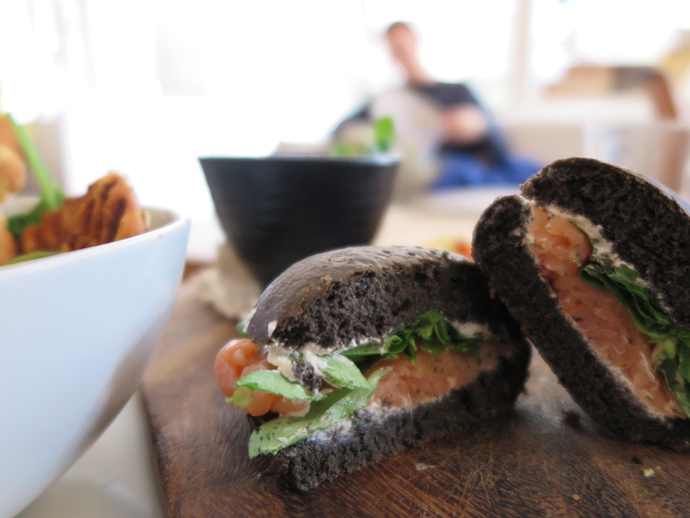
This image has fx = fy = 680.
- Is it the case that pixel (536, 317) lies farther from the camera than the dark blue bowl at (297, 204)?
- nope
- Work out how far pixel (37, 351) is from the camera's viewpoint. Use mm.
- About 208 mm from the camera.
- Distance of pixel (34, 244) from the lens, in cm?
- About 30.9 cm from the camera.
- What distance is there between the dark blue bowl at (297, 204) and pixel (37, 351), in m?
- I'd say 0.210 m.
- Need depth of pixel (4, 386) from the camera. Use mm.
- Roughly 203 mm.
